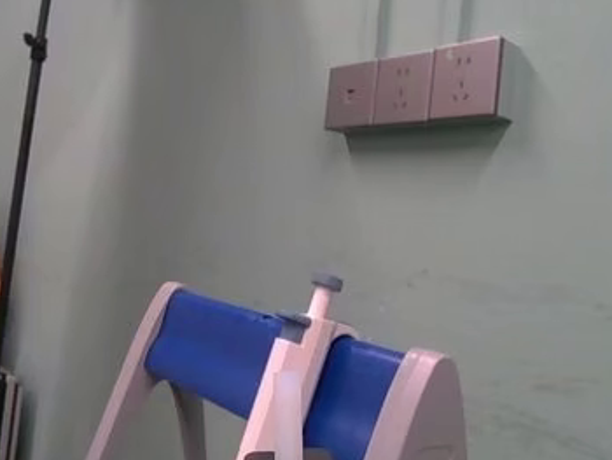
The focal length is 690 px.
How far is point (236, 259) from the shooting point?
1.13 m

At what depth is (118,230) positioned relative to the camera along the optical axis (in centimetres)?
144.6

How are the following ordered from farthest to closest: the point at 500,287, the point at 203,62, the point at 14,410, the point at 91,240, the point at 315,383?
the point at 14,410 > the point at 91,240 > the point at 203,62 > the point at 500,287 > the point at 315,383

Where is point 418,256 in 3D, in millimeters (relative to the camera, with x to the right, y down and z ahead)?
(136, 32, 860)

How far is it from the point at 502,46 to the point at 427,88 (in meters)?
0.10

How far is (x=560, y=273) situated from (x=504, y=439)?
0.19 m

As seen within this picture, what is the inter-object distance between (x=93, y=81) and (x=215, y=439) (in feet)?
3.13

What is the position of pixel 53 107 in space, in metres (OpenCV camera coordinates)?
(-0.680, -0.330, 1.797)

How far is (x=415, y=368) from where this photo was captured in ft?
1.17

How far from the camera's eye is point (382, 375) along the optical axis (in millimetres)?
379

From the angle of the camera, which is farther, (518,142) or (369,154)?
(369,154)

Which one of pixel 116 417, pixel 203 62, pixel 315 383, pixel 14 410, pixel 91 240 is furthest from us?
pixel 14 410

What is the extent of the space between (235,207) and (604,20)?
24.56 inches

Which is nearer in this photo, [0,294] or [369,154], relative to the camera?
[369,154]

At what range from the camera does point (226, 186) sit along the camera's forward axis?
117.1cm

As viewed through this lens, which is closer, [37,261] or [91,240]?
[91,240]

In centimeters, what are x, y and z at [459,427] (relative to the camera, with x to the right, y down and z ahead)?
(7.9, 10.3, 36.8)

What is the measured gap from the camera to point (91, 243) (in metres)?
1.53

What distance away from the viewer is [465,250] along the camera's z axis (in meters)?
0.81

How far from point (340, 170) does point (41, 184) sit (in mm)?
1123

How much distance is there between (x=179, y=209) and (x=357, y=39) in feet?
1.59

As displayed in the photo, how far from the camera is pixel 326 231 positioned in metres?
0.98

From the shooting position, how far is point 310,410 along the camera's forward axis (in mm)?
403
